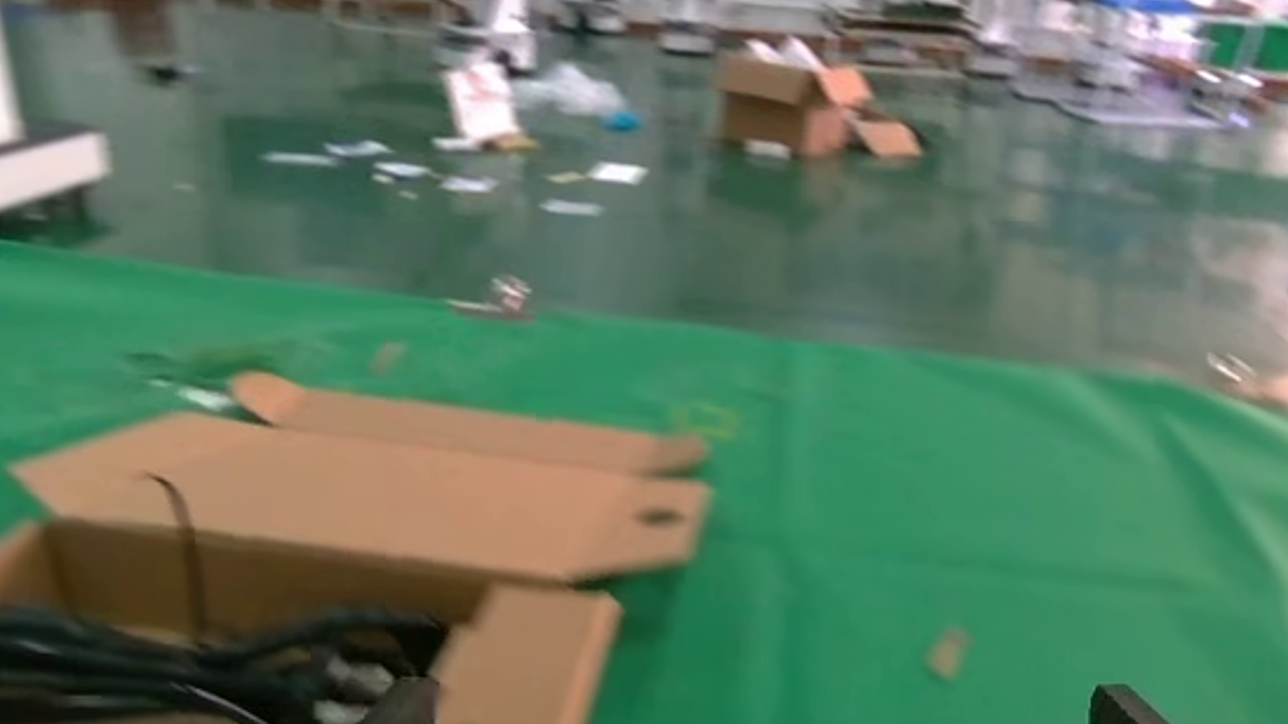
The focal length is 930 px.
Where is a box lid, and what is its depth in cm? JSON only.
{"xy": [506, 518], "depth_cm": 45.3}
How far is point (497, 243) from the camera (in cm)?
296.1
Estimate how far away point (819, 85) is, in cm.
402.6
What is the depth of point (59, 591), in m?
0.40
